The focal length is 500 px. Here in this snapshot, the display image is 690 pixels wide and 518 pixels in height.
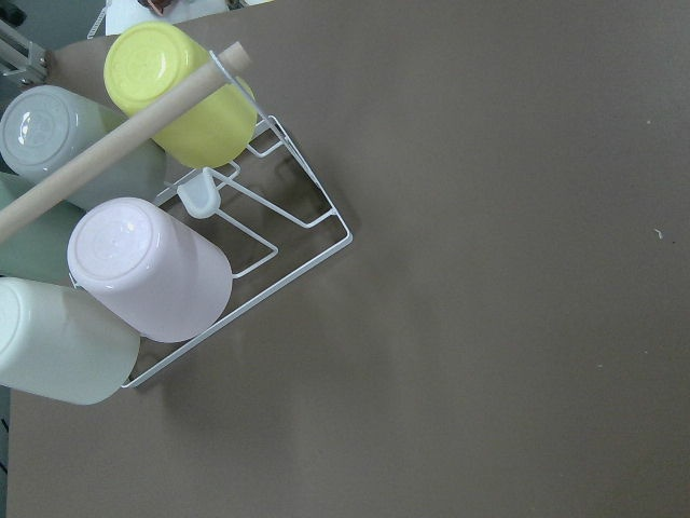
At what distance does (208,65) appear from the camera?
0.834 ft

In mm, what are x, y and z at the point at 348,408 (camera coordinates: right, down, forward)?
(2, 111, 381)

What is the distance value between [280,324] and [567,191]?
24.4 cm

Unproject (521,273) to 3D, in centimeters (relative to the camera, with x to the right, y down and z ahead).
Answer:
(13.1, 0.9, 37.5)

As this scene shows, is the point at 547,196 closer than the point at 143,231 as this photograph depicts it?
No

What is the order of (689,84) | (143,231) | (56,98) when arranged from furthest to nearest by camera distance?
(689,84), (56,98), (143,231)

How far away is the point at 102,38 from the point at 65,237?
9.99 inches

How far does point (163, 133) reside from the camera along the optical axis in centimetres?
31.0

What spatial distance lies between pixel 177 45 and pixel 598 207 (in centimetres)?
30.8

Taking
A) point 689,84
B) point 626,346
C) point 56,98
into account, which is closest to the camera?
point 56,98

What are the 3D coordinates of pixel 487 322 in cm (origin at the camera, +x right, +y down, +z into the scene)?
(10.6, 4.5, 37.3)

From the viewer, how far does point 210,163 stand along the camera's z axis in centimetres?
34.8

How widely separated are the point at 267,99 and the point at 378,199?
0.455 ft

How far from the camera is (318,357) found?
0.39 metres

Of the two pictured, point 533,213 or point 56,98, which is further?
point 533,213

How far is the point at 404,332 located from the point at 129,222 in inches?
8.34

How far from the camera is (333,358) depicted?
15.38 inches

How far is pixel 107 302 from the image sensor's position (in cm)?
27.2

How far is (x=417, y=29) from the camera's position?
429mm

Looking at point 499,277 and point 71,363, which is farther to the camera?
point 499,277

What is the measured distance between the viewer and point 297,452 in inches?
15.07

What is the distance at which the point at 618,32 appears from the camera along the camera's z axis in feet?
1.29

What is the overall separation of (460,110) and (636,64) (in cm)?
13.7
